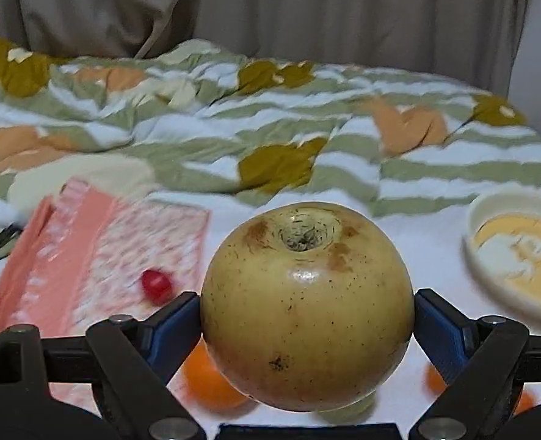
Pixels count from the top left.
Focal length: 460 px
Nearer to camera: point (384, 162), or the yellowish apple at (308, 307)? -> the yellowish apple at (308, 307)
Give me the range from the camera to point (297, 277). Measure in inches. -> 4.8 inches
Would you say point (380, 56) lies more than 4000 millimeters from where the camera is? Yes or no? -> no
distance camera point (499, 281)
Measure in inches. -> 14.6 inches
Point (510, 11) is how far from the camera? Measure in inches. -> 48.8 inches
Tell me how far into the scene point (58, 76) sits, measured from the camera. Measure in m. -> 0.986 meters
